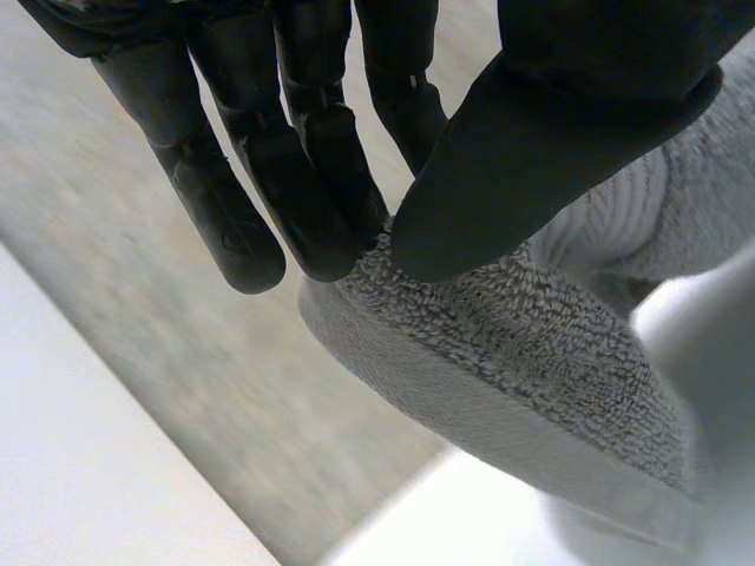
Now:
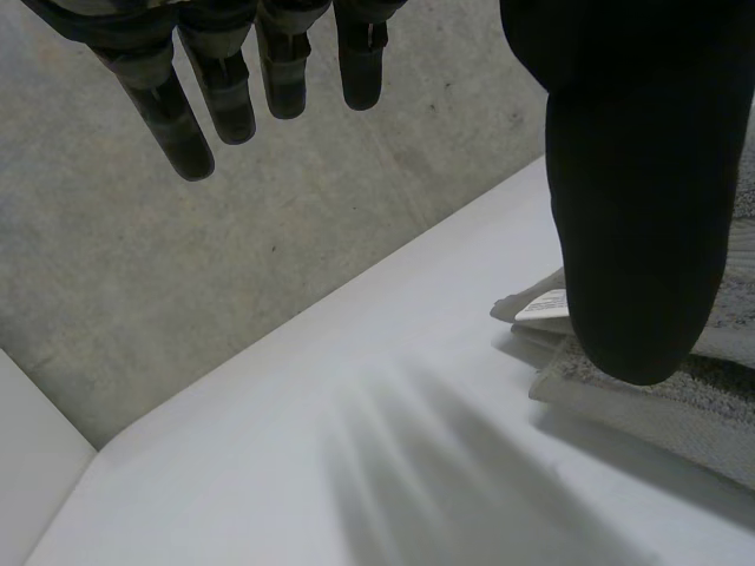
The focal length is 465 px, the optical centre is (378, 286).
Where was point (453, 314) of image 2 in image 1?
out of view
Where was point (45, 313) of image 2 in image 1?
[240, 436]
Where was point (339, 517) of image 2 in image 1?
out of view
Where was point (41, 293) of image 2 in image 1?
[235, 415]
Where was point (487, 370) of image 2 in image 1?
out of view
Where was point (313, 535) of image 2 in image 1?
out of view
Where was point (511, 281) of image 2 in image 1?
out of view
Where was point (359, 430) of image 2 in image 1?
out of view
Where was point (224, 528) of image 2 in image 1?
out of view
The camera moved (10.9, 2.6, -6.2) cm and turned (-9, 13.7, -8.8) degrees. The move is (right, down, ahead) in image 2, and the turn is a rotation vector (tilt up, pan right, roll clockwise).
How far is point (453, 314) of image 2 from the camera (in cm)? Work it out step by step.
Match in image 1: out of view, so can't triangulate
Depth ≈ 40.7 cm
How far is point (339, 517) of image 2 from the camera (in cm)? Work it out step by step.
Match in image 1: out of view, so can't triangulate
Depth ≈ 25.5 cm
